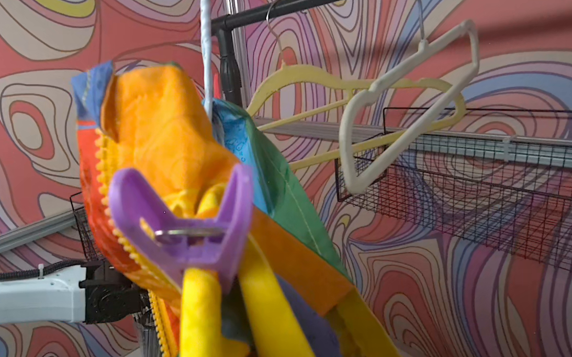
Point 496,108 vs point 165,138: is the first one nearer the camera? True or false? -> False
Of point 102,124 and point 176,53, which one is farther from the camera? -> Point 176,53
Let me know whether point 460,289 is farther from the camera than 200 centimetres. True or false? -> False
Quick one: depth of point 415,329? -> 88.5 centimetres
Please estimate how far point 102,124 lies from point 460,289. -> 82.4 centimetres
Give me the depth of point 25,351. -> 70.1 centimetres
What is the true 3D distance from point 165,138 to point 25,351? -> 91.7 centimetres
